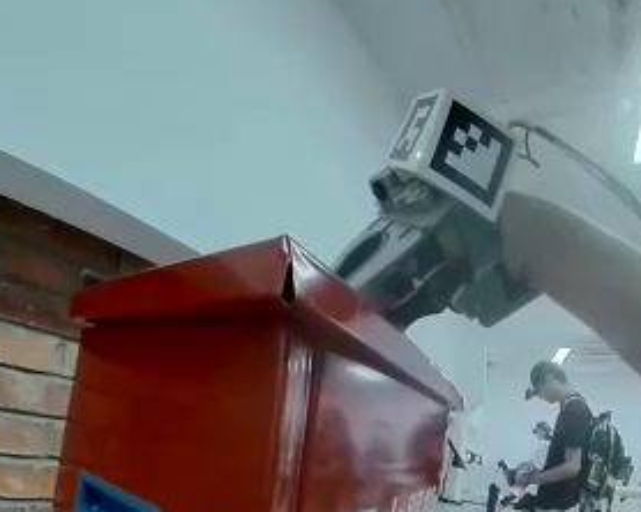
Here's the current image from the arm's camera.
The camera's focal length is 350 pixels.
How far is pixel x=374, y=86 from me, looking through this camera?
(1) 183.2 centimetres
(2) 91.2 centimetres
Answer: (1)
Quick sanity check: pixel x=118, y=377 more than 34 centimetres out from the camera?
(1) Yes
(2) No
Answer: (2)
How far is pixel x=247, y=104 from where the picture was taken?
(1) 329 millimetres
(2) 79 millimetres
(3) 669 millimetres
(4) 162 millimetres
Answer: (3)
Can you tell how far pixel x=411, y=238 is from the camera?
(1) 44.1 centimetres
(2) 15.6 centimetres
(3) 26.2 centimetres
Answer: (3)
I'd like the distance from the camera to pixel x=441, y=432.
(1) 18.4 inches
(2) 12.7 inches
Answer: (2)
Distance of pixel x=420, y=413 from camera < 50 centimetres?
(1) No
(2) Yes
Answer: (2)
